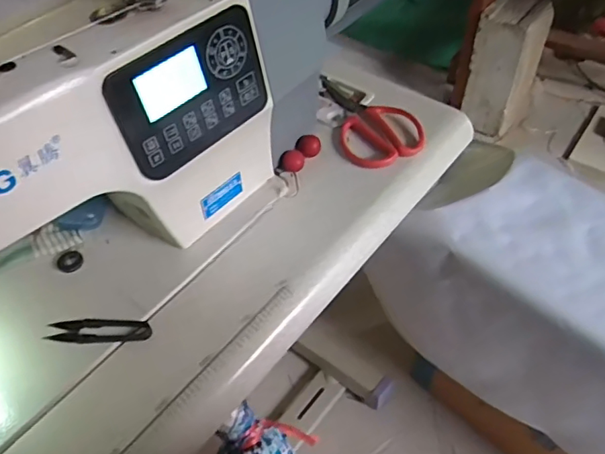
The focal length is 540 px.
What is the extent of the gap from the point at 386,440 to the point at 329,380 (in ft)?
0.596

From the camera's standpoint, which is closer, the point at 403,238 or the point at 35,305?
the point at 35,305

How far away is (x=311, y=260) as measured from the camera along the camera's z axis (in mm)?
557

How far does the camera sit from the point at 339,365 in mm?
1201

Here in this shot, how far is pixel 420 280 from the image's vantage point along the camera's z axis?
910mm

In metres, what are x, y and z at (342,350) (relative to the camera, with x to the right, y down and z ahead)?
(0.091, 0.283, 1.225)

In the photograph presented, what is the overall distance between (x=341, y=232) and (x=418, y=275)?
1.217 feet

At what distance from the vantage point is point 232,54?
472 mm

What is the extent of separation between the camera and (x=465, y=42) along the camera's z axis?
5.210 feet

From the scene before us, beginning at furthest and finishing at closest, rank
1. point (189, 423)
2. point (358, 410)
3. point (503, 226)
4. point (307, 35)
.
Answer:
point (358, 410), point (503, 226), point (307, 35), point (189, 423)

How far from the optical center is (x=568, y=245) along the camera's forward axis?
80.0cm

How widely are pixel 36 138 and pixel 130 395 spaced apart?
0.224 m

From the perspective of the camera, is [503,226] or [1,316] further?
[503,226]

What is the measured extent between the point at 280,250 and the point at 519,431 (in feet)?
2.305

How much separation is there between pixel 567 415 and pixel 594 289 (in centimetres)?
21.5

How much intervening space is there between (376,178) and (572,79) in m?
1.605

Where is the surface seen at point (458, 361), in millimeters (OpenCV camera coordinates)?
(279, 240, 947)

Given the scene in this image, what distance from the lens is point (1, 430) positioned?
18.01 inches

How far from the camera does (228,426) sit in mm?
641

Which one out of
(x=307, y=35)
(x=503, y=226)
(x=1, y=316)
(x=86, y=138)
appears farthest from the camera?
(x=503, y=226)

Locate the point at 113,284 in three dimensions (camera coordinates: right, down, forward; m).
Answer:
(-0.186, 0.057, 0.540)

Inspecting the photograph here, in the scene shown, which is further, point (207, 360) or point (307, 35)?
point (307, 35)

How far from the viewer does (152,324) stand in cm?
50.5
